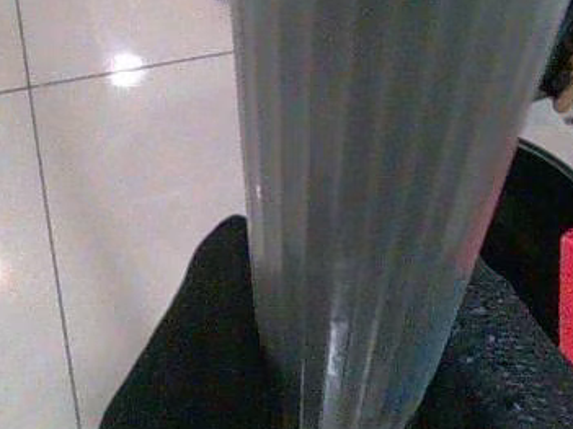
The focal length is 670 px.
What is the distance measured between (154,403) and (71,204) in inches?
32.23

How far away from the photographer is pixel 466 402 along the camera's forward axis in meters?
0.065

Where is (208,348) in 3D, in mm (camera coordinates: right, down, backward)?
(-8, 13, -66)

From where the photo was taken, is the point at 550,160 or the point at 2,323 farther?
the point at 2,323

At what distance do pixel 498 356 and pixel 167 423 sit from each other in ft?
0.106

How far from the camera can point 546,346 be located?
0.220ft

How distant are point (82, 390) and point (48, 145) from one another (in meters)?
0.332

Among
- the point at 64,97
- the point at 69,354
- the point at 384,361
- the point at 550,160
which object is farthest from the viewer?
the point at 64,97

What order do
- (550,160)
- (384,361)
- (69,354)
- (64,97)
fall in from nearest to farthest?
(384,361), (550,160), (69,354), (64,97)

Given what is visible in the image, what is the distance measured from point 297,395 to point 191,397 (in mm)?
14

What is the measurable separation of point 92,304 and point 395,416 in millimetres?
748

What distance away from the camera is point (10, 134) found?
878 mm

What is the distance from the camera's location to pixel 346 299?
59 millimetres

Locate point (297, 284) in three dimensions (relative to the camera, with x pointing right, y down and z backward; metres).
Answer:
(0.001, 0.006, -0.060)

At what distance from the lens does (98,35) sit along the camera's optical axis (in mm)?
974

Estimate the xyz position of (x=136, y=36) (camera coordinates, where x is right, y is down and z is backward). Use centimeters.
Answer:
(-22.3, -26.4, -97.9)

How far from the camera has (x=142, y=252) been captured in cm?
81.6

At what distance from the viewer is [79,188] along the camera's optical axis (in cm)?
85.0

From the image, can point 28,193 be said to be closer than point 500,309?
No

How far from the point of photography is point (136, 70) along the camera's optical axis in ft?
3.111

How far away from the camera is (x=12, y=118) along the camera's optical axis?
2.924 ft

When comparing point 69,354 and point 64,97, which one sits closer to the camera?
point 69,354
